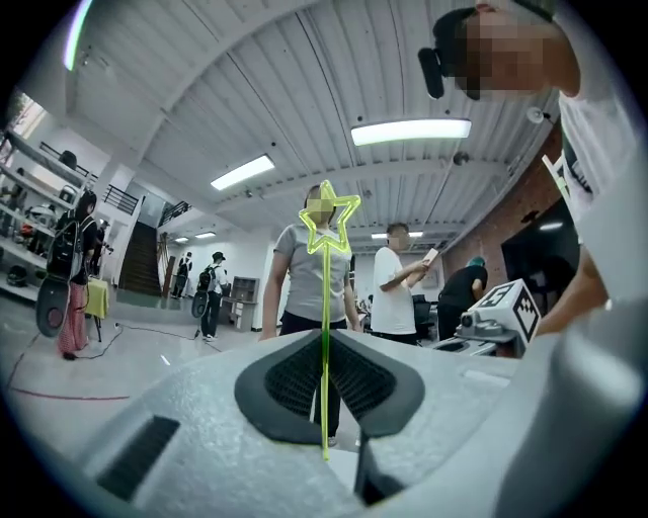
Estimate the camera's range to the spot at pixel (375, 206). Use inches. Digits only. 126.7
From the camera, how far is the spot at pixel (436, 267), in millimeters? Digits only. 4407
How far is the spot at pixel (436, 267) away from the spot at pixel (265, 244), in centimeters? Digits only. 543.9
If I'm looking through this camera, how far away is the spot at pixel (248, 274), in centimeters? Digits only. 397.9
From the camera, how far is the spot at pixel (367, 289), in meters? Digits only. 4.379
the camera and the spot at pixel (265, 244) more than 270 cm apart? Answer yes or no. Yes
